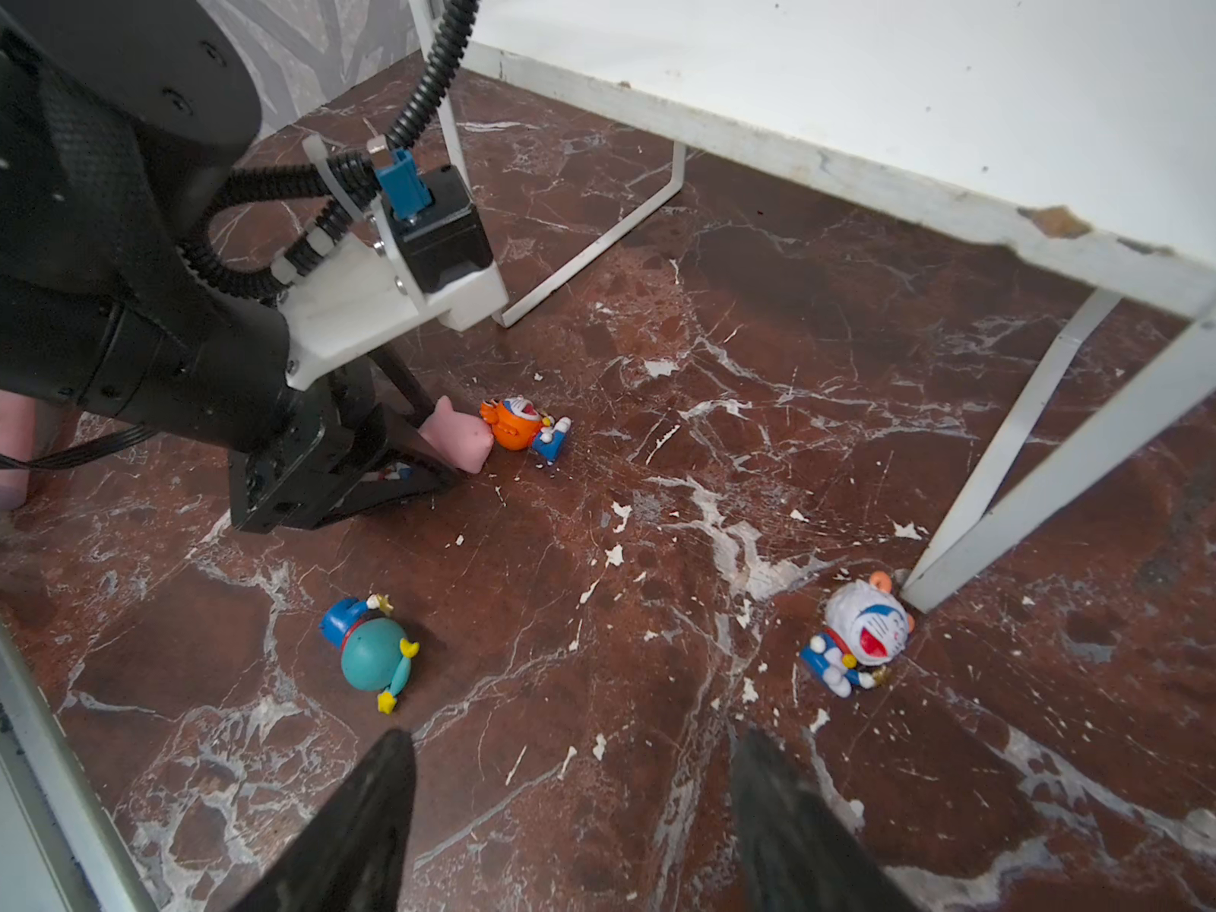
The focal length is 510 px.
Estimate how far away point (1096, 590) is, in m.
0.23
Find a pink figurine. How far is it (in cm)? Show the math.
Pixel: (456, 432)
Edges: (429, 416), (487, 455)
Apparent size = sqrt((487 - 429)^2 + (455 - 416)^2) = 70 px
Physical size ≈ 3.9 cm
Distance = focal length * physical size / apparent size = 510 * 3.9 / 70 = 28.4 cm
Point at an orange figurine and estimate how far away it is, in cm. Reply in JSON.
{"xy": [511, 416], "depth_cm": 28.3}
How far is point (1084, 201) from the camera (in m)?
0.12
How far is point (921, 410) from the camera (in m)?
0.29
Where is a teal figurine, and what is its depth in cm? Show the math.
Pixel: (375, 644)
Edges: (341, 600), (401, 691)
Apparent size = sqrt((401 - 341)^2 + (691 - 600)^2) = 109 px
Physical size ≈ 4.8 cm
Distance = focal length * physical size / apparent size = 510 * 4.8 / 109 = 22.5 cm
